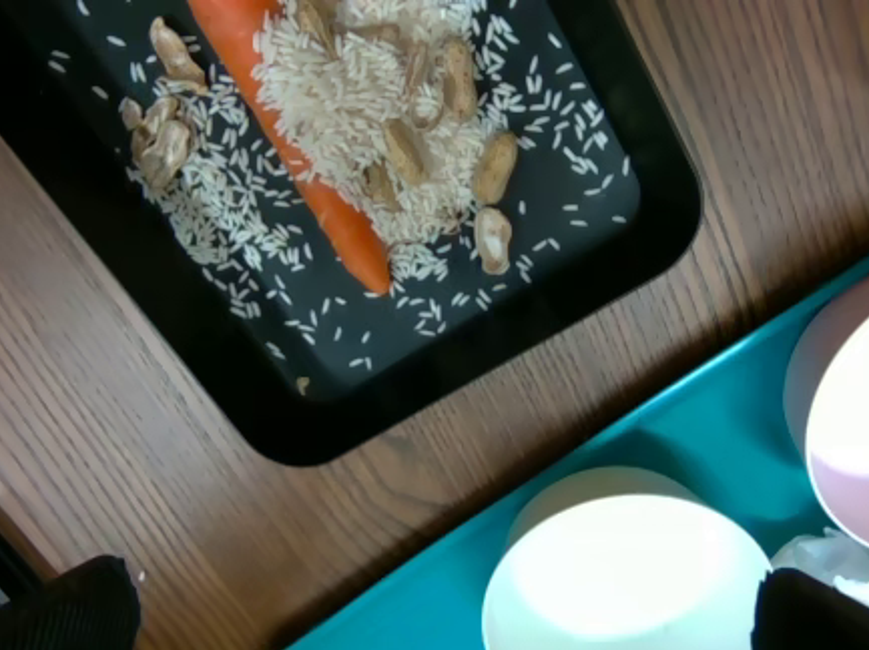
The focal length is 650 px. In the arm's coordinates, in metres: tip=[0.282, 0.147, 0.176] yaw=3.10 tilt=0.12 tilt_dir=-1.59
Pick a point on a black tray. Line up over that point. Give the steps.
Black tray: pixel (609, 239)
Spot straight below the gripper: (447, 298)
Offset right in the picture ≈ 0.063 m
Offset up in the picture ≈ 0.025 m
Picture right, in the arm's axes = (cos(yaw), sin(yaw)) = (cos(3.10), sin(3.10)) = (-0.999, 0.042)
Picture up, in the arm's axes = (-sin(yaw), cos(yaw)) = (-0.042, -0.999)
Move = offset right · picture right + offset up · picture up = 0.063 · (-0.999, 0.042) + 0.025 · (-0.042, -0.999) = (-0.064, -0.022) m
Target = tip + move = (0.282, 0.147) + (-0.064, -0.022) = (0.218, 0.125) m
Length of the move = √((-0.064)² + (-0.022)²) = 0.068 m
Lined up before the move (within 0.02 m)? 0.068 ≥ 0.02, so no
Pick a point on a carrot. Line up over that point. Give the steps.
Carrot: pixel (306, 181)
Spot straight below the gripper: (447, 298)
Offset right in the picture ≈ -0.050 m
Offset up in the picture ≈ 0.047 m
Picture right, in the arm's axes = (cos(yaw), sin(yaw)) = (cos(3.10), sin(3.10)) = (-0.999, 0.042)
Picture up, in the arm's axes = (-sin(yaw), cos(yaw)) = (-0.042, -0.999)
Move = offset right · picture right + offset up · picture up = -0.050 · (-0.999, 0.042) + 0.047 · (-0.042, -0.999) = (0.048, -0.049) m
Target = tip + move = (0.282, 0.147) + (0.048, -0.049) = (0.330, 0.098) m
Length of the move = √(0.048² + (-0.049)²) = 0.069 m
Lined up before the move (within 0.02 m)? 0.069 ≥ 0.02, so no
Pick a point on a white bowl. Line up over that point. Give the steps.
White bowl: pixel (627, 614)
Spot straight below the gripper: (447, 298)
Offset right in the picture ≈ 0.086 m
Offset up in the picture ≈ -0.152 m
Picture right, in the arm's axes = (cos(yaw), sin(yaw)) = (cos(3.10), sin(3.10)) = (-0.999, 0.042)
Picture up, in the arm's axes = (-sin(yaw), cos(yaw)) = (-0.042, -0.999)
Move = offset right · picture right + offset up · picture up = 0.086 · (-0.999, 0.042) + (-0.152) · (-0.042, -0.999) = (-0.080, 0.155) m
Target = tip + move = (0.282, 0.147) + (-0.080, 0.155) = (0.202, 0.302) m
Length of the move = √((-0.080)² + 0.155²) = 0.174 m
Lined up before the move (within 0.02 m)? 0.174 ≥ 0.02, so no
